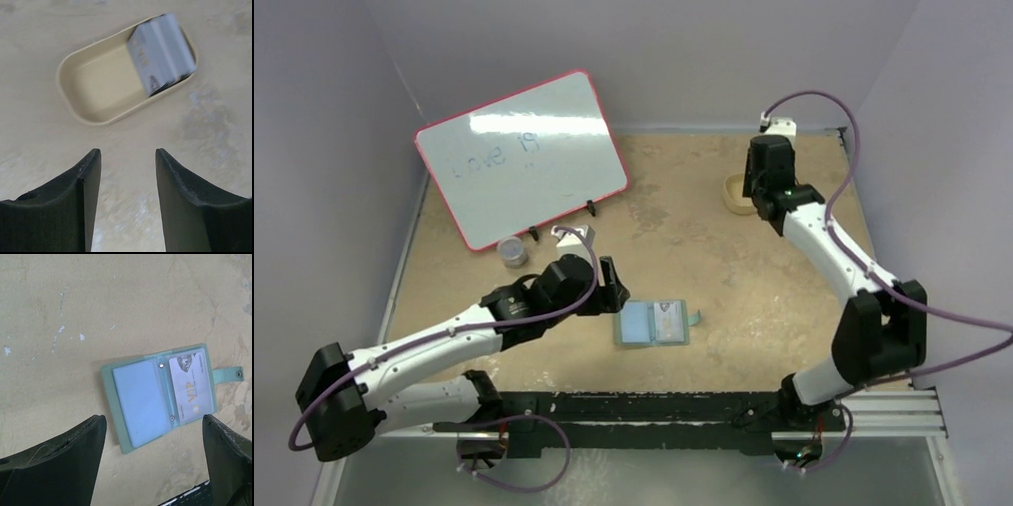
> Tell me the distance from the viewpoint to the worktop at column 18, row 317.
~23.9 cm
> Depth of point column 147, row 368 from the viewer?
~26.9 cm
> Tell me how far into the scene point column 237, row 267 sits, measured from the camera.
~32.5 cm
> Please report the distance between the lens and point column 91, row 286.
~26.0 cm
> Determine the distance from point column 138, row 310 to point column 39, row 431.
~17.4 cm
> What's the range from the camera to point column 39, row 431?
~24.8 cm
> depth from camera for point column 138, row 310
~27.8 cm
> What's the z-distance of point column 88, row 444 from the camera?
~11.8 cm
